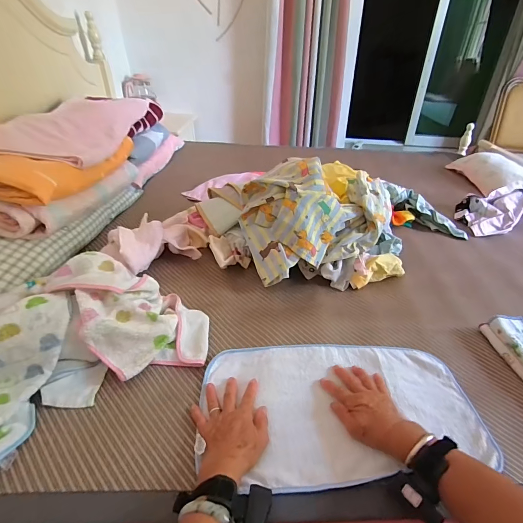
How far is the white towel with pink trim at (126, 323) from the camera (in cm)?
62.0
